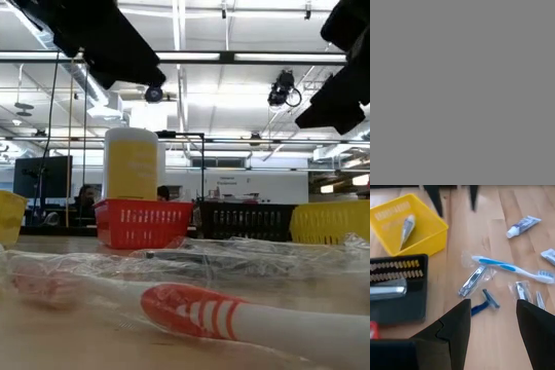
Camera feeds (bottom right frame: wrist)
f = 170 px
To point straight at the tube at pixel (407, 226), the robot's hand shifts in its camera picture up.
The sideways correction needed to align the end effector with the tube at pixel (407, 226) is 6.4 in left.
For the fingertips to be even with the tube at pixel (407, 226), the arm must advance 10.5 in.
